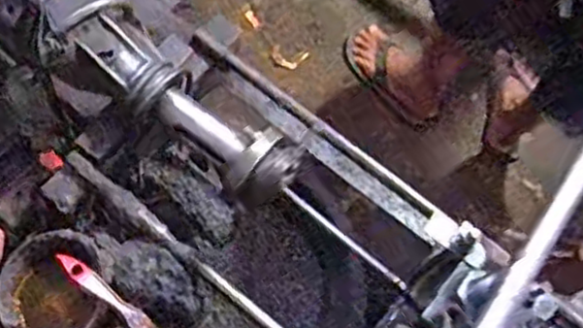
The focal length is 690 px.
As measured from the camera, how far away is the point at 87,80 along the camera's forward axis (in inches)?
33.92

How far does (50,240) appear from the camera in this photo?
0.695 metres

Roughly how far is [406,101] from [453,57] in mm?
128

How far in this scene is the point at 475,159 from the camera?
155.0cm

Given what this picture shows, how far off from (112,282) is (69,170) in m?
0.128

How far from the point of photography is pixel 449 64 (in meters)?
1.565

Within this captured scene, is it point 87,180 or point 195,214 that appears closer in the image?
point 87,180

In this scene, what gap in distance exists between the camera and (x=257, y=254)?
844 mm

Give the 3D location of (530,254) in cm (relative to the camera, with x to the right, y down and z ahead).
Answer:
(16.9, 6.7, 54.5)

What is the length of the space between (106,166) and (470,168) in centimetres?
101.1

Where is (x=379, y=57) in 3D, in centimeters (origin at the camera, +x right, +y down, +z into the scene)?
(18.4, -23.3, 159.8)

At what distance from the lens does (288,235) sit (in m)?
0.845

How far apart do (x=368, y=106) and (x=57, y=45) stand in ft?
3.322

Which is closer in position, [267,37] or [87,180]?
[87,180]

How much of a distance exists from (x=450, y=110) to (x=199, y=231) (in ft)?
2.880

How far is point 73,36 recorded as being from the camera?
2.223ft

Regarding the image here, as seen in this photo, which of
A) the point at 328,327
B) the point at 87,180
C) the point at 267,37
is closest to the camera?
the point at 87,180

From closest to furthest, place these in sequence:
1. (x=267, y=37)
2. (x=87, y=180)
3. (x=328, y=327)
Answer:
(x=87, y=180), (x=328, y=327), (x=267, y=37)

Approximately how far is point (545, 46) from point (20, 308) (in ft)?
3.974

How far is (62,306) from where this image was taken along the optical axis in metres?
0.699

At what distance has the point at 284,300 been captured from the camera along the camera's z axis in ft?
2.757

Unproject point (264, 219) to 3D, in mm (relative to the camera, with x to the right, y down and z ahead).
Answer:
(-35, 68, 837)
